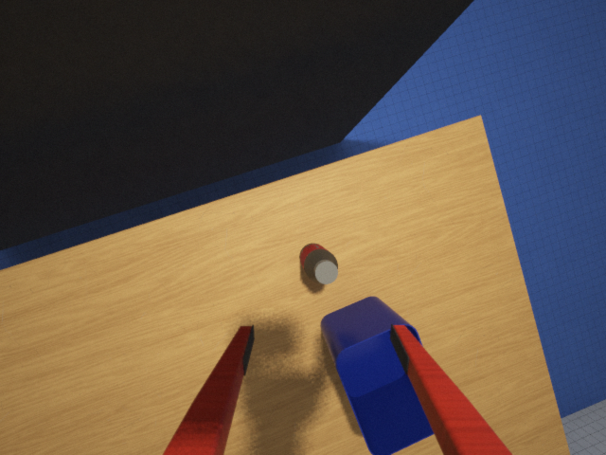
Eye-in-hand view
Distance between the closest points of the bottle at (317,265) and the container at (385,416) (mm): 82 millimeters
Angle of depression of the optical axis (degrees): 83°
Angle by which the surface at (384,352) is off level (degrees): 0°
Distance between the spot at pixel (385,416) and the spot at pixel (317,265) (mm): 293 millimeters
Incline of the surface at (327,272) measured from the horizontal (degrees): 0°
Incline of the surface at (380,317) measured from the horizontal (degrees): 90°
